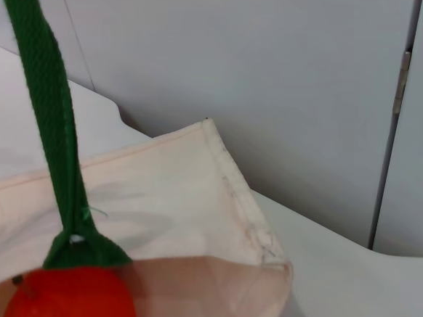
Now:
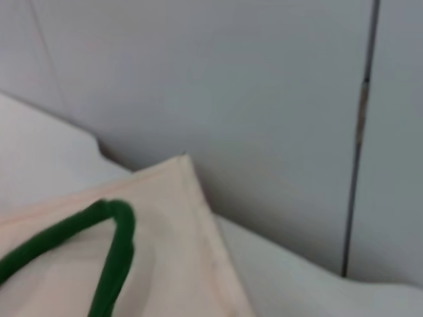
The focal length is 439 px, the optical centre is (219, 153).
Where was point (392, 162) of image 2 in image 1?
out of view
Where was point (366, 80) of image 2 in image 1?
[409, 50]
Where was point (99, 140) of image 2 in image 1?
[120, 108]
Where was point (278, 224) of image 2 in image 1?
[302, 197]
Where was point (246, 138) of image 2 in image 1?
[274, 108]
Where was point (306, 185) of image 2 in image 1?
[335, 158]
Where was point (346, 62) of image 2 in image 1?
[389, 28]
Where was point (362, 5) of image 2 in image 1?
out of view
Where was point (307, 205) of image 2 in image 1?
[334, 179]
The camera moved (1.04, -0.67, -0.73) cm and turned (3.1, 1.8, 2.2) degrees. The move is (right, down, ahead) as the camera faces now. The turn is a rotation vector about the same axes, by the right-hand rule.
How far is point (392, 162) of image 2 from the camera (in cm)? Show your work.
In image 1: out of view, so can't triangulate
Estimated depth ≈ 30.0 cm
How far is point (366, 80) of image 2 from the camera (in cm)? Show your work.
In image 1: (409, 50)
Lens distortion: small
Corrected for the turn = (409, 50) rotated by (-3.1, -1.8, -2.2) degrees = (387, 69)
Disparity in x = 387 − 366 = 21 px
Pixels from centre = 387 − 219 = 168 px
Depth = (focal length × move right − pixels from centre × move ahead) ÷ disparity = (439 × 1.04 − 168 × (-0.73)) ÷ 21 = (456.56 − (-122.64)) ÷ 21 = 579.2 ÷ 21 = 27.6 cm
